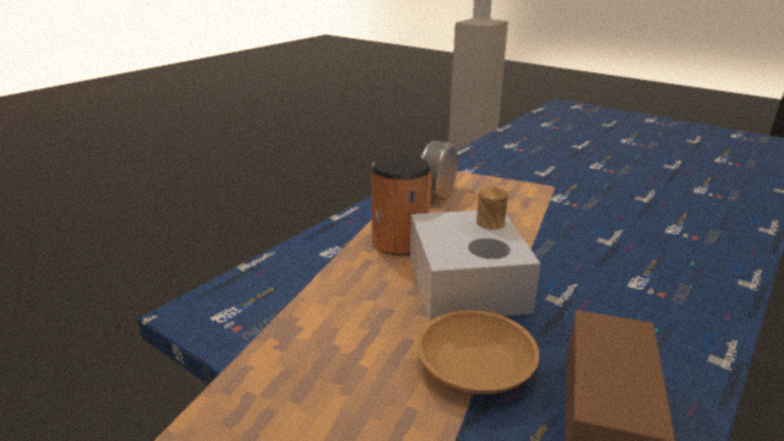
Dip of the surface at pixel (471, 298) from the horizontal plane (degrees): 90°
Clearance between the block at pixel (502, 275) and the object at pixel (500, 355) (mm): 12 millimeters
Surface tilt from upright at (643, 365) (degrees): 90°
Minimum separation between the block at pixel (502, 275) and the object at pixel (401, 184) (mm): 7 millimeters
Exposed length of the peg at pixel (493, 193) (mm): 38 millimeters
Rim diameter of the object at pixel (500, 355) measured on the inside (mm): 103 millimeters
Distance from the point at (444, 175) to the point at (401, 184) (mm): 175 millimeters
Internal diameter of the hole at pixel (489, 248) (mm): 45 millimeters
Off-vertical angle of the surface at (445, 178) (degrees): 0°
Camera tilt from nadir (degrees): 63°
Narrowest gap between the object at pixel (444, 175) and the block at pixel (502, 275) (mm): 135 millimeters
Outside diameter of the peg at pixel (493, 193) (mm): 33 millimeters
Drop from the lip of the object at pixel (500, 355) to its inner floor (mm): 17 millimeters
